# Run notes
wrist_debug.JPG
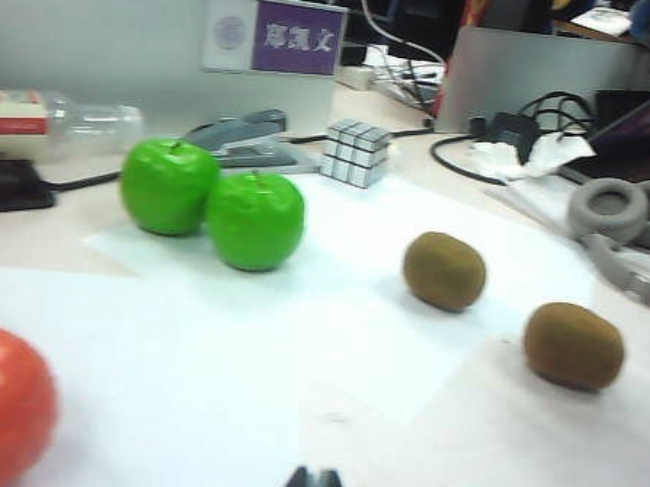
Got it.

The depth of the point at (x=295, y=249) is 541 millimetres.
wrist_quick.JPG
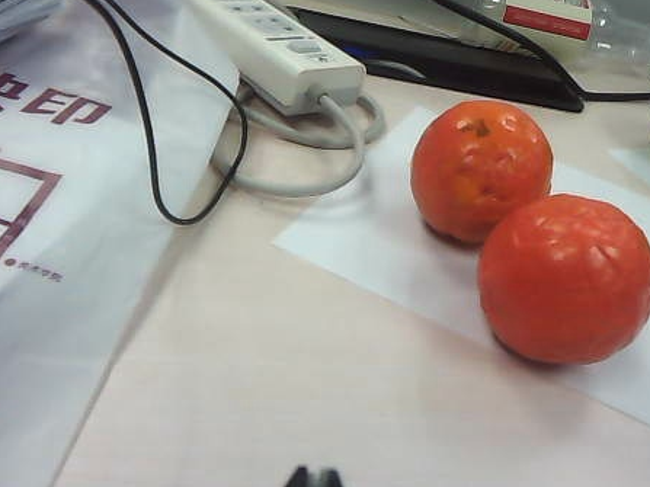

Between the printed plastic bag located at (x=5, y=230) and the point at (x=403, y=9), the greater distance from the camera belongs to the point at (x=403, y=9).
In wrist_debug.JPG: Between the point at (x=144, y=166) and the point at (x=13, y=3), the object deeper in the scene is the point at (x=13, y=3).
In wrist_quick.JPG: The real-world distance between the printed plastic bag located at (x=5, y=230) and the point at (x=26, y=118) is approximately 79 millimetres.
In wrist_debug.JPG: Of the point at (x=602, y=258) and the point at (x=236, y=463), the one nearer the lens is the point at (x=236, y=463).
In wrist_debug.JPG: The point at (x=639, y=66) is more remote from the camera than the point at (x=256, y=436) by 834 millimetres.
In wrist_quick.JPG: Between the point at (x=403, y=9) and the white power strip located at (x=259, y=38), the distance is 267 millimetres.
